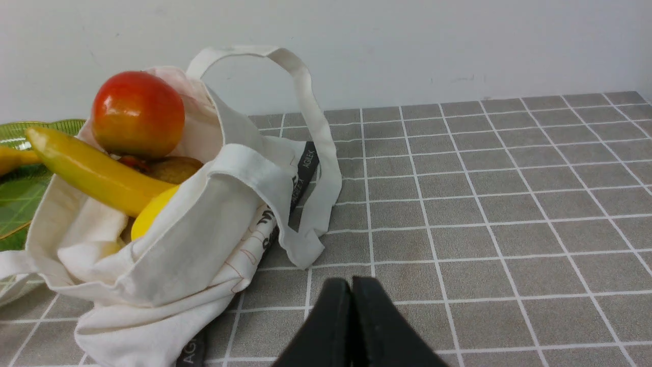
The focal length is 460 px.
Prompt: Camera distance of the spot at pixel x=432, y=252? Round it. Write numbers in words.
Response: Thirty-four centimetres

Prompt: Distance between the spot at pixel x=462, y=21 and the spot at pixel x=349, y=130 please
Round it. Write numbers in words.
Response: Sixteen centimetres

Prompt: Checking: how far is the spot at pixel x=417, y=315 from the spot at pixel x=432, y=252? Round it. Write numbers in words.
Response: Six centimetres

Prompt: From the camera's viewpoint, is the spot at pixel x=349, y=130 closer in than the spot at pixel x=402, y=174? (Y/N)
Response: N

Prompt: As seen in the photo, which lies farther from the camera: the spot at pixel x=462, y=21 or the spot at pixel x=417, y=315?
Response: The spot at pixel x=462, y=21

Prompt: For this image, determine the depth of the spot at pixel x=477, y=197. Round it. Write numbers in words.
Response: Thirty-eight centimetres

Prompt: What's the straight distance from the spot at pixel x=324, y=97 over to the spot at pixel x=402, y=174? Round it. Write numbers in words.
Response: Seventeen centimetres

